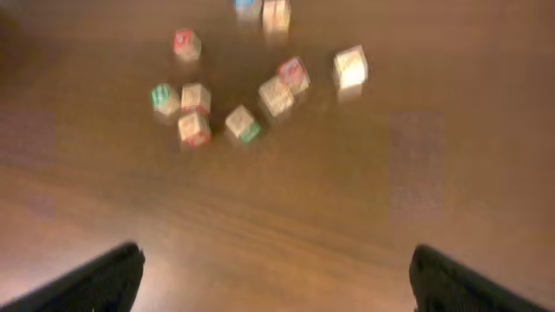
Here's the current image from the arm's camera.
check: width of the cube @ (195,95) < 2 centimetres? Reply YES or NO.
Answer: NO
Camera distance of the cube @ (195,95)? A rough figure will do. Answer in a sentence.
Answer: Relative to the camera, the cube @ (195,95) sits at a depth of 0.39 metres.
